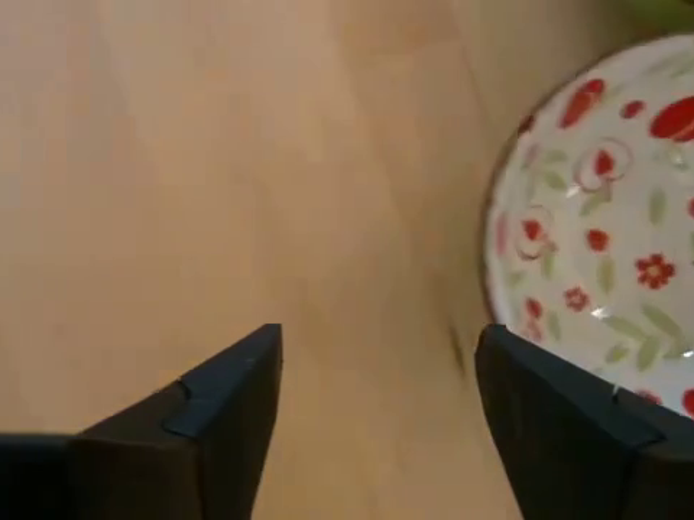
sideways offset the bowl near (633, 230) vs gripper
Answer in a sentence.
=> The side-to-side move that centers the gripper on the bowl near (633, 230) is 105 mm right.
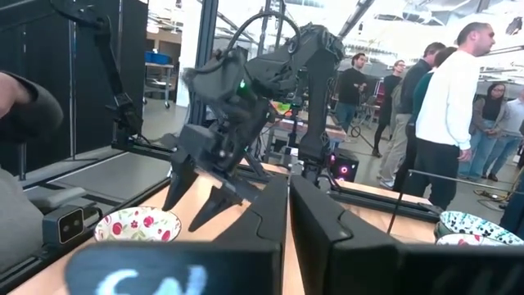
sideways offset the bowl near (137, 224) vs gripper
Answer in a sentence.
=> The side-to-side move that centers the gripper on the bowl near (137, 224) is 210 mm left.
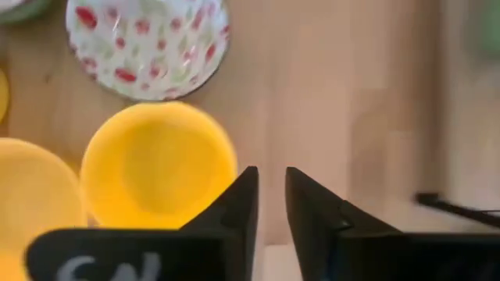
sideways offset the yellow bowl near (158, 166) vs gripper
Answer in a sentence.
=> The side-to-side move that centers the gripper on the yellow bowl near (158, 166) is 94 mm left.
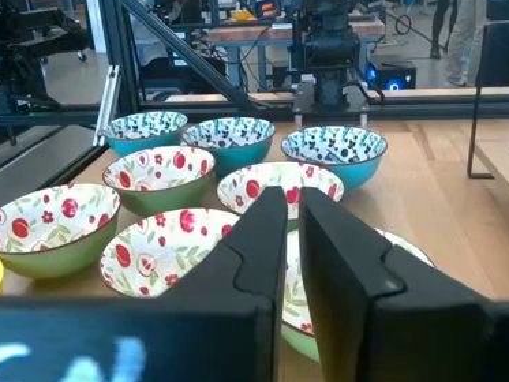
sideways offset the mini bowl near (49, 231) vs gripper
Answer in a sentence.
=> The side-to-side move that centers the gripper on the mini bowl near (49, 231) is 208 mm left.
